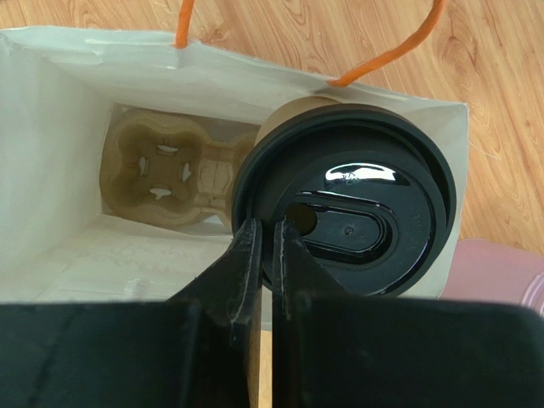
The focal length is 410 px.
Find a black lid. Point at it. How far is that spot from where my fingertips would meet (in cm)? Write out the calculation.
Where the fingertips would meet: pixel (264, 226), depth ~ 14.9 cm
Black lid: pixel (345, 172), depth ~ 14.1 cm
Forward = object depth - fingertip depth = 14.1 - 14.9 = -0.8 cm
Right of the fingertips ~ 2.8 cm
Down from the fingertips ~ -2.0 cm
Total distance = sqrt(forward**2 + right**2 + down**2) = sqrt((-0.8)**2 + 2.8**2 + (-2.0)**2) = 3.5 cm
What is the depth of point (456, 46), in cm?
48.6
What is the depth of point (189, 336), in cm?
3.6
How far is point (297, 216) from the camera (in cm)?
14.9
